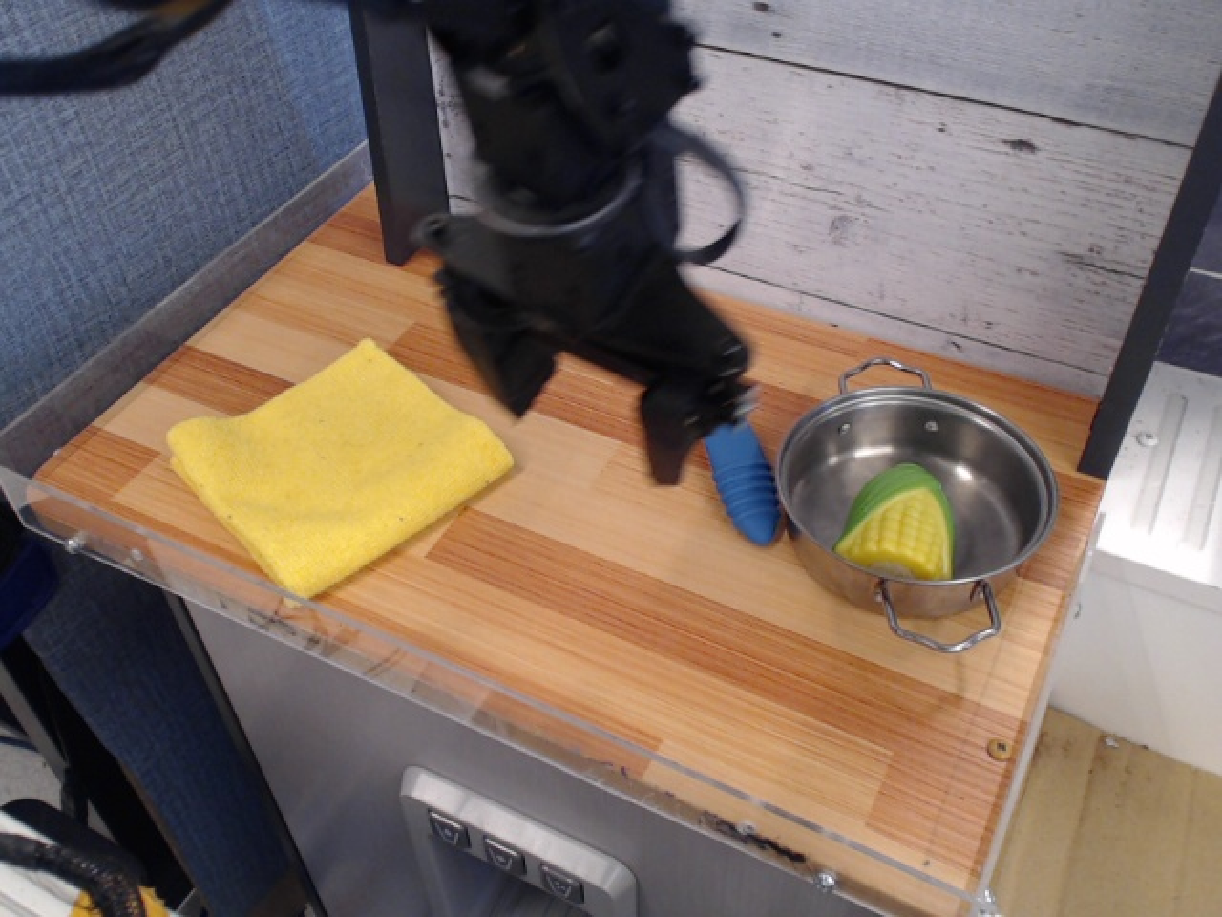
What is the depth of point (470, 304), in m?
0.332
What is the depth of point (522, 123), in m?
0.249
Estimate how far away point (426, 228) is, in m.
0.330
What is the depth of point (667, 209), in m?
0.310
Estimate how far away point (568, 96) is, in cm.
24.3
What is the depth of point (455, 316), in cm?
33.3
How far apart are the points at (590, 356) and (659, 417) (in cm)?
3.0
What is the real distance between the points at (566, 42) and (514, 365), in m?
0.147
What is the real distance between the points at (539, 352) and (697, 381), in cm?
7.7
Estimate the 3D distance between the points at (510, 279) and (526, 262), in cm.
1.2
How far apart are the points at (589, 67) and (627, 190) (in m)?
0.044
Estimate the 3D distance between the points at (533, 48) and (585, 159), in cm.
2.7
